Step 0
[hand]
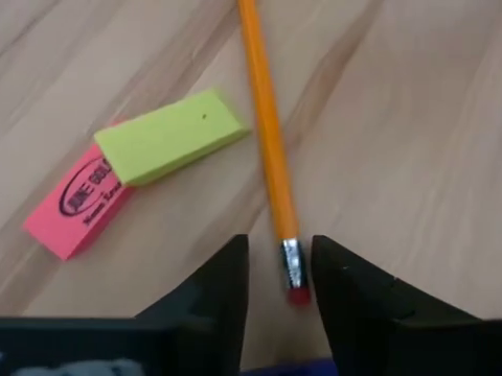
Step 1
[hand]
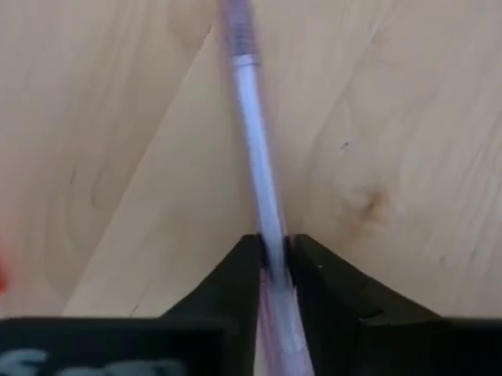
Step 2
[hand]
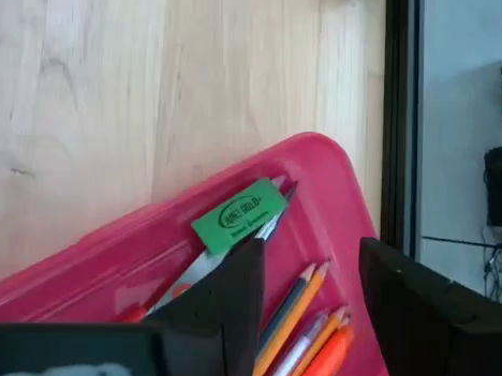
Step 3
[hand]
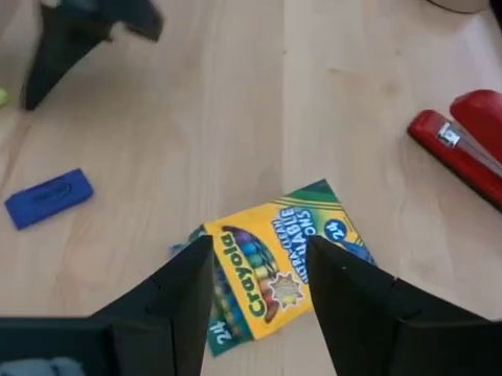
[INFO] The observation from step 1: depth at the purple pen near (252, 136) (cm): 10
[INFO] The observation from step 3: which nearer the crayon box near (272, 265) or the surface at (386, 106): crayon box near (272, 265)
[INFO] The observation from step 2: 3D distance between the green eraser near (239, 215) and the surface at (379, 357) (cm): 11
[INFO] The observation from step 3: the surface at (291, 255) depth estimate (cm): 21
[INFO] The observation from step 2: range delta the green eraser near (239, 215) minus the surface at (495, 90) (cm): -179
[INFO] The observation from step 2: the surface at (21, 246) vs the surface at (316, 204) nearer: surface at (21, 246)
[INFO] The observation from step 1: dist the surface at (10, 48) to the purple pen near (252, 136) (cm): 8
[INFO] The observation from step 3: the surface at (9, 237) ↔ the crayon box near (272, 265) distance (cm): 16
